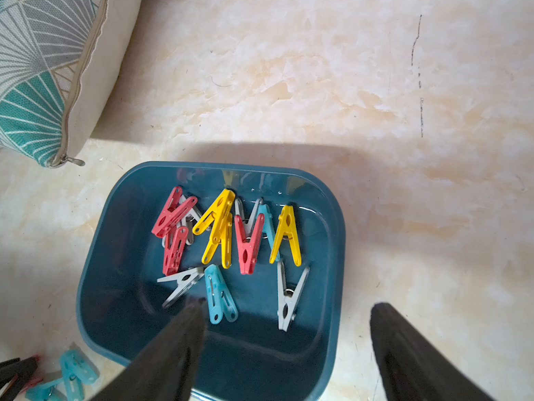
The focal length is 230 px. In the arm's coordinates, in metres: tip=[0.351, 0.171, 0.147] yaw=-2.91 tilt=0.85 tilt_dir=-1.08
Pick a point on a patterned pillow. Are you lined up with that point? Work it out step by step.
Patterned pillow: at (20, 32)
Where the gripper would land if it went straight down: (323, 302)
Error right in the picture ≈ -0.292 m
Error up in the picture ≈ 0.249 m
Picture right, in the arm's axes = (cos(yaw), sin(yaw)) = (cos(-2.91), sin(-2.91)) = (-0.973, -0.230)
Picture up, in the arm's axes = (-sin(yaw), cos(yaw)) = (0.230, -0.973)
Move = error right * picture right + error up * picture up = -0.292 * (-0.973, -0.230) + 0.249 * (0.230, -0.973) = (0.341, -0.175) m
Target = tip + move = (0.351, 0.171) + (0.341, -0.175) = (0.692, -0.004) m
Length of the move = sqrt(0.341^2 + (-0.175)^2) = 0.383 m
Lined up (within 0.02 m)? 0.383 >= 0.02, so no
